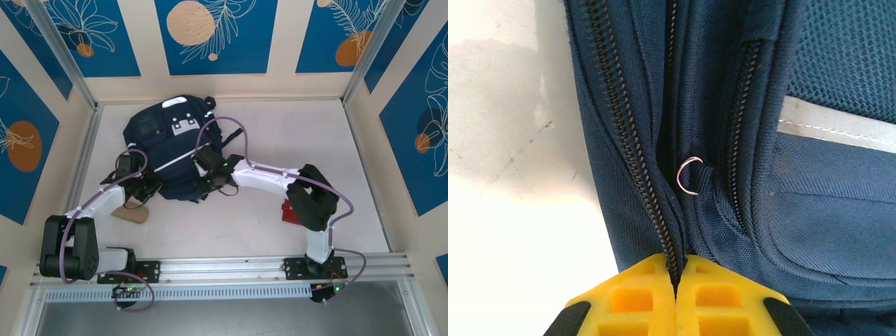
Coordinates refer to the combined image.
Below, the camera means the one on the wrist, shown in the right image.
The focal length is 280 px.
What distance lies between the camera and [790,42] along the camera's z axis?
0.079m

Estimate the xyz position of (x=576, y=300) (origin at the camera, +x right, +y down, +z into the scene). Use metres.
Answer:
(-0.023, 0.031, 0.065)

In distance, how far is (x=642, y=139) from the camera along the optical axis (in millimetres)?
81

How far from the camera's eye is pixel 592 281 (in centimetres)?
12.3

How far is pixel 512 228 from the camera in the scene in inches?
3.97

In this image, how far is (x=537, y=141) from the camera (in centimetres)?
9.7

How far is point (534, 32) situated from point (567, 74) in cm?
1.6

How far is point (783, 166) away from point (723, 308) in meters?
0.065

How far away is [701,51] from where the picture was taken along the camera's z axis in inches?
3.49

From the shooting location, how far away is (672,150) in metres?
0.099

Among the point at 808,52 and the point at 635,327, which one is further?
the point at 808,52

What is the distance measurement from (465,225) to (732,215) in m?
0.095

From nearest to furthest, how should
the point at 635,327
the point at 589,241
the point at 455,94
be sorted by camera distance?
the point at 635,327
the point at 455,94
the point at 589,241

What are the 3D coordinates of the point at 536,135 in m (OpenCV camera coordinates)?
(-0.048, -0.011, 0.096)

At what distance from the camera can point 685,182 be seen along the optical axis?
0.103 metres

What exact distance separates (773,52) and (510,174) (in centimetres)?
9.5

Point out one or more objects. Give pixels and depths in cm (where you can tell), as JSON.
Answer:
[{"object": "dark zipper track", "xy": [630, 151], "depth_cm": 8.1}, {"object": "small metal ring", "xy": [688, 173]}]
